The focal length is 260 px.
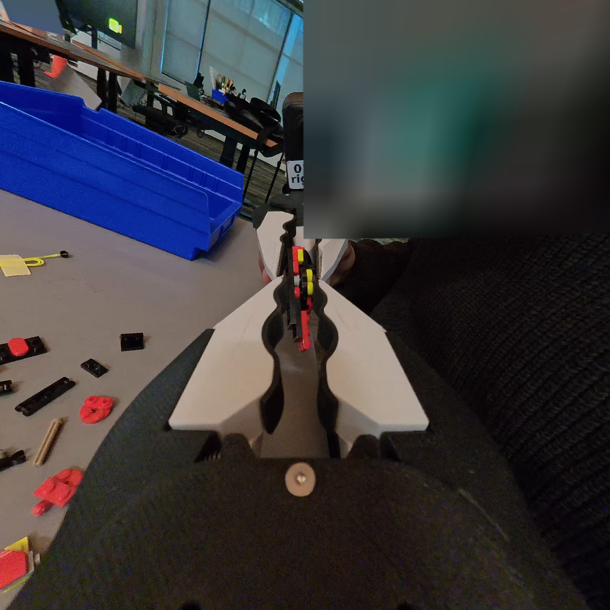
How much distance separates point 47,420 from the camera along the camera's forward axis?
0.158 meters

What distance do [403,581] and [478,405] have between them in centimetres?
15.5

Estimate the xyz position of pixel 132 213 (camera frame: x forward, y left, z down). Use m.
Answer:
(0.325, 0.219, -0.116)

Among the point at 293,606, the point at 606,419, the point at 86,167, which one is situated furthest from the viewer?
the point at 86,167

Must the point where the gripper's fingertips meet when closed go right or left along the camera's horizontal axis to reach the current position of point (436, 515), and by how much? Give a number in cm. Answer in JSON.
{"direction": "right", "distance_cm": 2.3}

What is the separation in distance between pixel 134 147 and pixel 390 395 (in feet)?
1.918

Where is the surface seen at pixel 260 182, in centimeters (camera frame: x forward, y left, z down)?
(424.0, 74.0, -203.5)

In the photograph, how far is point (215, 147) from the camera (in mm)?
4770

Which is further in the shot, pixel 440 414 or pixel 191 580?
pixel 440 414

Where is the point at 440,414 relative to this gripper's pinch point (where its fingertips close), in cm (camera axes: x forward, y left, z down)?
(-8.6, -3.5, 4.3)

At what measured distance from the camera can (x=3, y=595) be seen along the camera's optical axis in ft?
0.350

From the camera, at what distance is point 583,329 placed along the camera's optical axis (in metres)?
0.124

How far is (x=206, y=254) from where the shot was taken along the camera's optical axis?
39.9cm

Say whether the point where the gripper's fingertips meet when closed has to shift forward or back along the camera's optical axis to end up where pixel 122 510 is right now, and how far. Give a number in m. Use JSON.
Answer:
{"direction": "back", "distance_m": 0.105}

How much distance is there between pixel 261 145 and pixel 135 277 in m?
1.415

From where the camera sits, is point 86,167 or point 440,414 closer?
point 440,414

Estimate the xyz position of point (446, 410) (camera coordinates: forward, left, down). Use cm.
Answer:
(6.7, -3.7, 2.8)

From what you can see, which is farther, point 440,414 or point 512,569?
point 440,414

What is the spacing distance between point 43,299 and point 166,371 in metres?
0.235

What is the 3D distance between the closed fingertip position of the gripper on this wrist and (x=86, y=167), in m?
0.319

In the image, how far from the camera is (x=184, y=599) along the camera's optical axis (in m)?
0.037

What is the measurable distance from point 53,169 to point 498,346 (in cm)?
46.9

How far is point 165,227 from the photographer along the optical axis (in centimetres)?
33.3

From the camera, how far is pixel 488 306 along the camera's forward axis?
176 millimetres

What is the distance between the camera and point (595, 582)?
106mm

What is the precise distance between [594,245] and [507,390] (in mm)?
88

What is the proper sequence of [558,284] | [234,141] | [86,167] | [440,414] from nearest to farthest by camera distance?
[440,414] → [558,284] → [86,167] → [234,141]
